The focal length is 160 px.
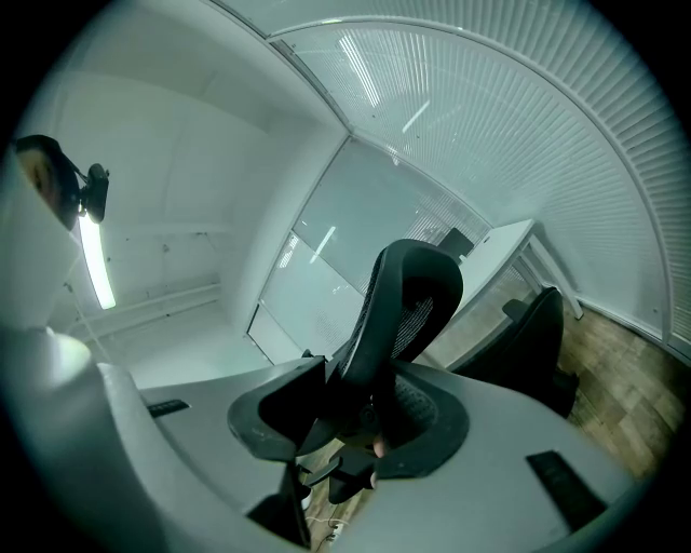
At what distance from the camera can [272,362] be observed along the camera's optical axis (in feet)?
8.65

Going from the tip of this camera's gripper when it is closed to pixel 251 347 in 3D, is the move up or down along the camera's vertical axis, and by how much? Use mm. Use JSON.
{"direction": "down", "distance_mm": 1299}

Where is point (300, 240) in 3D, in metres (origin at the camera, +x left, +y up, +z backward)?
(0.562, 0.429, -1.891)

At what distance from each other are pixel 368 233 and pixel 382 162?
722 mm

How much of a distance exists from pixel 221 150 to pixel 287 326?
2756mm

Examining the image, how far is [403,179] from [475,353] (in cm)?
182.0

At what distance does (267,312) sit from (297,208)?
163.4cm

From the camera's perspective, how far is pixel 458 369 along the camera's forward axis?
1347mm

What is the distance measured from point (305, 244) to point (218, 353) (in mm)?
2556

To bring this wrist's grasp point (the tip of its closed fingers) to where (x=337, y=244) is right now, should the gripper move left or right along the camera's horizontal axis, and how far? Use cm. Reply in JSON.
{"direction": "left", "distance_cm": 10.1}

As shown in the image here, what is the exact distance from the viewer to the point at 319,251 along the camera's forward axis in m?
1.81

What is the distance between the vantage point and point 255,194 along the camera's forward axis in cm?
209.6

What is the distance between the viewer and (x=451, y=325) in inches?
32.38

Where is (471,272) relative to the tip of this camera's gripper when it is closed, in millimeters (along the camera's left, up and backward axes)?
(-837, 75, -837)

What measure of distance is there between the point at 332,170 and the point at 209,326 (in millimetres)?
3447

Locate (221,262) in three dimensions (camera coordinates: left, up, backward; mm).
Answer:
(2452, 255, -2723)

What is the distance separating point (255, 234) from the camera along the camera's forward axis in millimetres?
2200

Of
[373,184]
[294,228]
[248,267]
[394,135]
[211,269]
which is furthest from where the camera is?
[211,269]

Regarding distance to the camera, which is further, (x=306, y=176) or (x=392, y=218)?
(x=306, y=176)

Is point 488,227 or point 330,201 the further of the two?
point 330,201

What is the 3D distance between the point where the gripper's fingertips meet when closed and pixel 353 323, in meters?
1.75

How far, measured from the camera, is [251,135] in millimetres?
1774

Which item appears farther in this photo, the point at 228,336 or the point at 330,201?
the point at 228,336

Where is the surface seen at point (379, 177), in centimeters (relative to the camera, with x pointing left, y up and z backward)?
(-30.8, 94.8, -141.9)

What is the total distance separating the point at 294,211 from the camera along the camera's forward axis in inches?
73.35

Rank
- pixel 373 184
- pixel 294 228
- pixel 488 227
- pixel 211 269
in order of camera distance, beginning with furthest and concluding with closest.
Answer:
pixel 211 269 → pixel 294 228 → pixel 373 184 → pixel 488 227

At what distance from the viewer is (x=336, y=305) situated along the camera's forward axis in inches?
72.47
